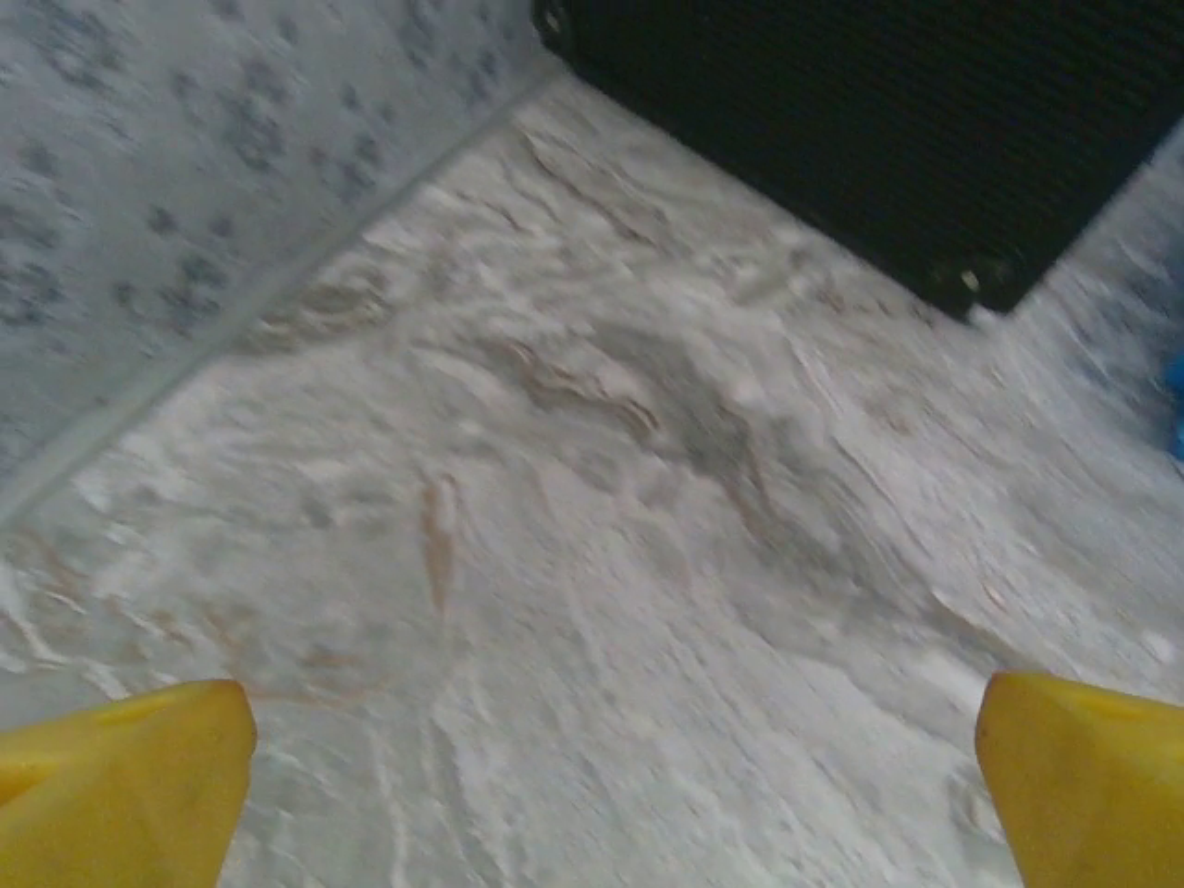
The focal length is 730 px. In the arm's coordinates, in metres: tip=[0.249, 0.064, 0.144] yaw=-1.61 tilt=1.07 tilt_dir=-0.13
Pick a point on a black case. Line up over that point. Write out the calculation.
Black case: at (951, 137)
Going straight down, the gripper lands at: (537, 845)
Offset right in the picture ~ 0.148 m
Offset up in the picture ~ 0.241 m
Picture right, in the arm's axes = (cos(yaw), sin(yaw)) = (cos(-1.61), sin(-1.61)) = (-0.039, -0.999)
Picture up, in the arm's axes = (-sin(yaw), cos(yaw)) = (0.999, -0.039)
Move = offset right * picture right + offset up * picture up = 0.148 * (-0.039, -0.999) + 0.241 * (0.999, -0.039) = (0.235, -0.157) m
Goal = tip + move = (0.249, 0.064) + (0.235, -0.157) = (0.484, -0.093) m
Length of the move = sqrt(0.235**2 + (-0.157)**2) = 0.283 m
Already lined up (within 0.02 m)? 0.283 >= 0.02, so no
